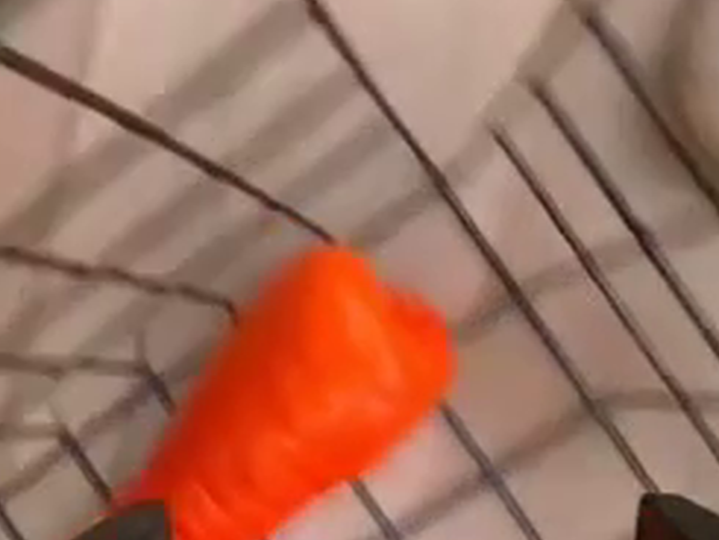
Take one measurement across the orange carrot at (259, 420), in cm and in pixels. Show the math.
Actual size ≈ 3.2 cm
Edge pixels: (206, 367), (330, 492)
Size in pixels = √((330 - 206)² + (492 - 367)²) = 176 px
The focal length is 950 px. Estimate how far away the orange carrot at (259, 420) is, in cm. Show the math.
Distance = focal length · actual size / size in pixels = 950 · 3.2 / 176 = 17.3 cm
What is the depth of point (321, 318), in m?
0.166
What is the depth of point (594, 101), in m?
0.189
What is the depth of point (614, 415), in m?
0.197
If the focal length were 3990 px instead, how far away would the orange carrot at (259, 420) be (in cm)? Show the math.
Distance = focal length · actual size / size in pixels = 3990 · 3.2 / 176 = 72.5 cm
